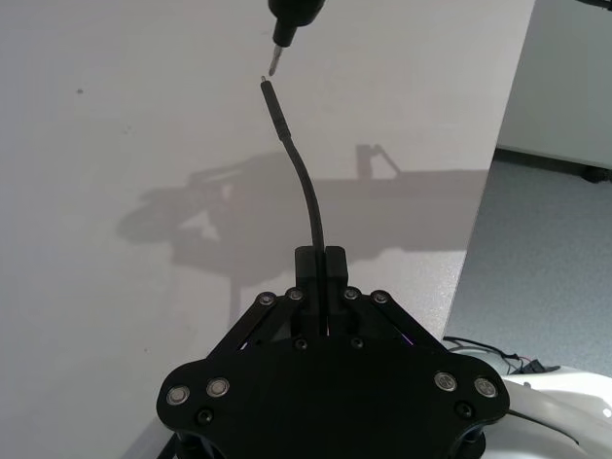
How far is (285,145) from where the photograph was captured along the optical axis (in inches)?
11.13

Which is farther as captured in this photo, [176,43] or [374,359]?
[176,43]

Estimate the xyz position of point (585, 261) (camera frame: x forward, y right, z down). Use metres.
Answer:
(1.096, 0.804, 0.091)

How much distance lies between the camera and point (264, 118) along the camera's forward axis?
302mm

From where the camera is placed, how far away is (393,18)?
0.36 meters

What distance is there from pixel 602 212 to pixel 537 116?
0.39 meters

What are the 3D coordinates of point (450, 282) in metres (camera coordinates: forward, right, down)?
(0.238, 0.089, 0.033)

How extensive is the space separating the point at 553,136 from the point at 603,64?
25.0cm

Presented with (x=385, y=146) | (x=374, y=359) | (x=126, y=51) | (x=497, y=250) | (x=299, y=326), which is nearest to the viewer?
(x=374, y=359)

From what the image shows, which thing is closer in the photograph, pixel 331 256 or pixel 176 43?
pixel 331 256

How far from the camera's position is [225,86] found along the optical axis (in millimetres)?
318

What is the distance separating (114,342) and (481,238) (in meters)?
1.10

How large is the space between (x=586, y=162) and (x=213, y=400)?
4.552ft

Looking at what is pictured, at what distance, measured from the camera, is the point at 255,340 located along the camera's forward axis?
12.9 centimetres

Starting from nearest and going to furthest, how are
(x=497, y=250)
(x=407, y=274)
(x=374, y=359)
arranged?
(x=374, y=359) < (x=407, y=274) < (x=497, y=250)

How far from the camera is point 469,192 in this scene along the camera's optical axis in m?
0.27

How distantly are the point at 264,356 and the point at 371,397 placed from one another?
1.21 inches

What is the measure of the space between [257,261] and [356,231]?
67mm

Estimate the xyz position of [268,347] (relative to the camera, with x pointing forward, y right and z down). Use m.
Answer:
(0.110, -0.011, 0.034)

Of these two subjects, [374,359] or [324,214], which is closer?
[374,359]

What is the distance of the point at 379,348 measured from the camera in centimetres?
10.9

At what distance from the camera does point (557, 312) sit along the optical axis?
3.376ft

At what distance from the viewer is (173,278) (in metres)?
0.24
